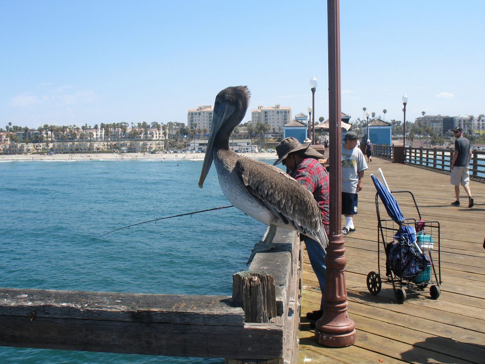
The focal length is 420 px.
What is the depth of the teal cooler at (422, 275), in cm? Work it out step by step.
Opposite edges: (414, 282), (431, 266)
Physical span ≈ 25.4 cm
Span in pixels = sqrt((431 - 414)^2 + (282 - 266)^2) = 23 px
Depth = focal length * physical span / span in pixels = 420 * 25.4 / 23 = 463.8 cm
